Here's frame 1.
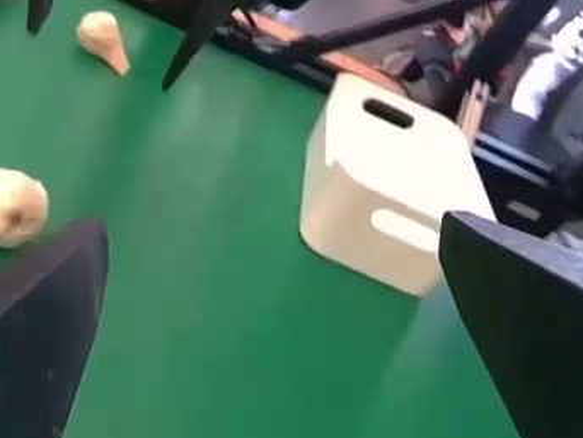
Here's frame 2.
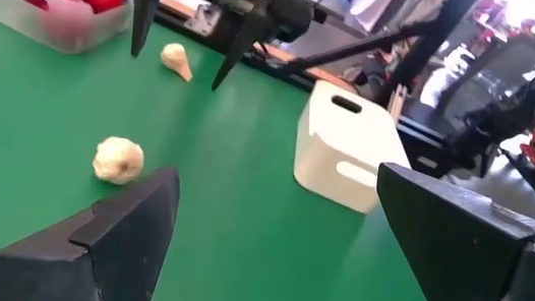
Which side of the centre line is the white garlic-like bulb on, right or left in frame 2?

left

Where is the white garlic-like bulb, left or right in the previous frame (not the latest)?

left

